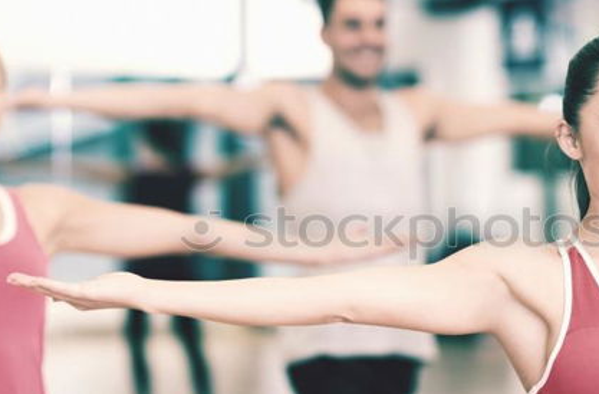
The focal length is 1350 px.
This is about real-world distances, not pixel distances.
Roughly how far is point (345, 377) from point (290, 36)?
5.47 ft

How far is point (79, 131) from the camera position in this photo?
512 centimetres

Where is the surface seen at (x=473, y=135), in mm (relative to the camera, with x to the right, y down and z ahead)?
(597, -210, 4621)

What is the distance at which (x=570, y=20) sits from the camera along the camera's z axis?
531cm

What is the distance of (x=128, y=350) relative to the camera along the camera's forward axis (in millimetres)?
5517

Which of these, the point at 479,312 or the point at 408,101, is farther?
the point at 408,101

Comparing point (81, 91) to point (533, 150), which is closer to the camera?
point (81, 91)

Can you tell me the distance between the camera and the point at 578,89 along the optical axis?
2283 millimetres

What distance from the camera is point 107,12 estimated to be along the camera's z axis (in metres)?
5.02

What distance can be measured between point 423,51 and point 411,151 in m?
0.95

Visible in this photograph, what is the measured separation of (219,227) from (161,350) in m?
2.46

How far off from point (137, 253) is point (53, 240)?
0.62 ft

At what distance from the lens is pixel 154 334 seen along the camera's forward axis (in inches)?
212

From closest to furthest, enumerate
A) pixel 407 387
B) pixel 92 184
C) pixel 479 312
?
pixel 479 312 → pixel 407 387 → pixel 92 184

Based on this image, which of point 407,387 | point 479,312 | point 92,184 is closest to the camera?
point 479,312

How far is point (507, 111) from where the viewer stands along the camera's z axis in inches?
180

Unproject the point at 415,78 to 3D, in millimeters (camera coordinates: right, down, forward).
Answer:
(456, -465, 5292)

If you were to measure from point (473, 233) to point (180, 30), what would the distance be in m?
1.48

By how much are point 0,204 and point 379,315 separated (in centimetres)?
120

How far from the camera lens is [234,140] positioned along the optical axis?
5.26m

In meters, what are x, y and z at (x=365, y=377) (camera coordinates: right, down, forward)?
(0.19, 0.53, 3.96)

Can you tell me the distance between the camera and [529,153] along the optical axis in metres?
5.48

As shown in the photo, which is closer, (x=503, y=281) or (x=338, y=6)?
(x=503, y=281)
